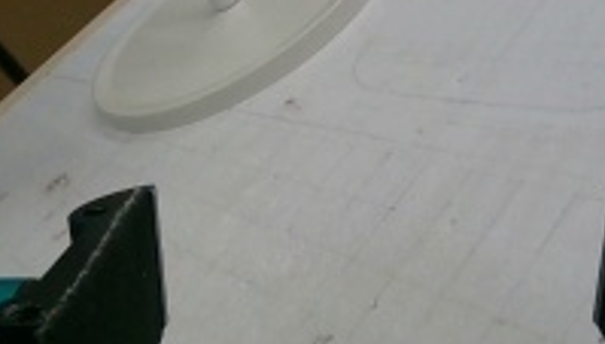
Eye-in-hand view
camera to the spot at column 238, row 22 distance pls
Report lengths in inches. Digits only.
15.5
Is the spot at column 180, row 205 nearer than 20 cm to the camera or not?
no
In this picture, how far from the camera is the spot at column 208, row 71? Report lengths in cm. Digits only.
36.7
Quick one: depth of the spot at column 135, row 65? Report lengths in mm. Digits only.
430
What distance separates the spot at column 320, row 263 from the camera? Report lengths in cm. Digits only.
23.2
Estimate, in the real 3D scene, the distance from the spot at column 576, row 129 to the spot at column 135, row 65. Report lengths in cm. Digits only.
29.5
